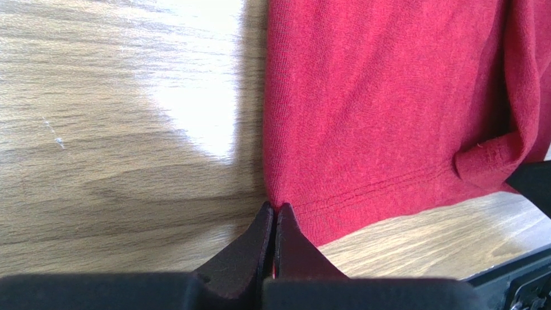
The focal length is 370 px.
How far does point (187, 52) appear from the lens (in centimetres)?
12.3

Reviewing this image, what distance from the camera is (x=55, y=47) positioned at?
10.5cm

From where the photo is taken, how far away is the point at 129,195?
12.9 centimetres

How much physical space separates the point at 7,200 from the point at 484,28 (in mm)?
229

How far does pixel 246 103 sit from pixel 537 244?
14.86 inches

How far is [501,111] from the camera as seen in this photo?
0.229 metres

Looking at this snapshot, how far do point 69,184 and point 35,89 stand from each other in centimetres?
3.0

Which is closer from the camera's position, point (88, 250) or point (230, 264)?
point (230, 264)

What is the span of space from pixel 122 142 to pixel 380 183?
0.416 feet

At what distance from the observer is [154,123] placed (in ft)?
0.411

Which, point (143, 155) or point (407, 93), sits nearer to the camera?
point (143, 155)

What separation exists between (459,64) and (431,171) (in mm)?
62

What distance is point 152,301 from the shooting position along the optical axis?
3.2cm

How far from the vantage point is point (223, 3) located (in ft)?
0.407

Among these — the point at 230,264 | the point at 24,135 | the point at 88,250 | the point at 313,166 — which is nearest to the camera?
the point at 230,264

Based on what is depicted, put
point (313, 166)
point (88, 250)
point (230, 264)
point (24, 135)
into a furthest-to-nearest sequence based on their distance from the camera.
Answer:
point (313, 166), point (88, 250), point (24, 135), point (230, 264)

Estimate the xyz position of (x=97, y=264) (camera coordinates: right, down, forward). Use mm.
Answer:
(-63, 39, 131)

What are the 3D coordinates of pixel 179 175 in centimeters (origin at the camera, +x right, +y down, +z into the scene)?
(-3.5, 0.8, 13.6)

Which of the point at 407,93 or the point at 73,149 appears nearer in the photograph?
the point at 73,149

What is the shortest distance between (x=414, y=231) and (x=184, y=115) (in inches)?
6.71

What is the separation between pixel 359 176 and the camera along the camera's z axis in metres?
0.180

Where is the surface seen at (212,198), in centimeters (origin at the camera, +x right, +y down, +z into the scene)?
(-2.5, 1.7, 14.6)

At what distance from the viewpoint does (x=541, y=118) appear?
0.241m
